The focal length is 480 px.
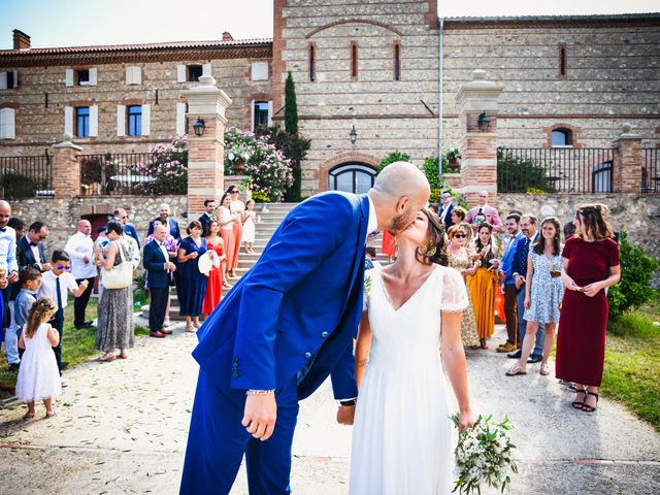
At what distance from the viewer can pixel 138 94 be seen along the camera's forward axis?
26641mm

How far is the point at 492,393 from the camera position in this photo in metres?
5.92

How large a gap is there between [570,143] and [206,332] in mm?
25053

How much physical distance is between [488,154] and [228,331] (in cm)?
1185

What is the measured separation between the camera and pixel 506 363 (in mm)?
7305

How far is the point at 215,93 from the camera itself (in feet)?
43.5

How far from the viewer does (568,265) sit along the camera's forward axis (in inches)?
219

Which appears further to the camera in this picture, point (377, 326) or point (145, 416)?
point (145, 416)

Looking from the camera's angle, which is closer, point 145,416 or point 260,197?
point 145,416

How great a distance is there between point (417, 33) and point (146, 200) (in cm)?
1564

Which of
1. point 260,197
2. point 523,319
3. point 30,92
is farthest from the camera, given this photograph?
point 30,92

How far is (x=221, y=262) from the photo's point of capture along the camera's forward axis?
414 inches

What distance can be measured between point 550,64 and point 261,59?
14.6 m

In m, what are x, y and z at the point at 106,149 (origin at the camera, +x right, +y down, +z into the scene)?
(-12.54, -5.53, 26.97)

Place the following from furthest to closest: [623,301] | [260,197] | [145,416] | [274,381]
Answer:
[260,197]
[623,301]
[145,416]
[274,381]

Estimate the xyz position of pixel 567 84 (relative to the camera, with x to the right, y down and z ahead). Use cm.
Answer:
(1159, -797, 2341)

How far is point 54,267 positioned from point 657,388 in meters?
7.99

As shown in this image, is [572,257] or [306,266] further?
[572,257]

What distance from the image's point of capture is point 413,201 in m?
2.33

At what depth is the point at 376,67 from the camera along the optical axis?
23500mm

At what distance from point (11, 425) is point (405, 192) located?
4849 mm

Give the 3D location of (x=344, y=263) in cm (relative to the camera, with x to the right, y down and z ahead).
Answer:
(7, 7, 223)

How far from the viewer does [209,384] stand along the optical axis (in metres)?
2.31
